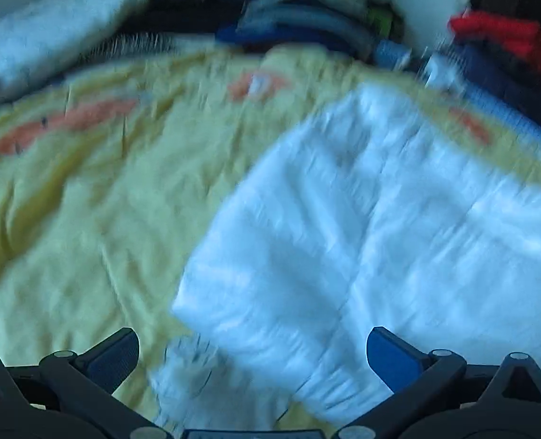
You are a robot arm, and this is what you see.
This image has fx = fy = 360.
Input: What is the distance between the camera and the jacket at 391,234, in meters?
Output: Roughly 0.195 m
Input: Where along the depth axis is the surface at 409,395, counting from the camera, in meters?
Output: Roughly 0.071 m
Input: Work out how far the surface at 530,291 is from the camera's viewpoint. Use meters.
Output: Roughly 0.168 m
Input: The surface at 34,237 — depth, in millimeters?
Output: Roughly 206 mm
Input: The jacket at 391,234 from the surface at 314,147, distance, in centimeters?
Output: Roughly 7.6 cm
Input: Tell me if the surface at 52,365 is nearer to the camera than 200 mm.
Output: Yes
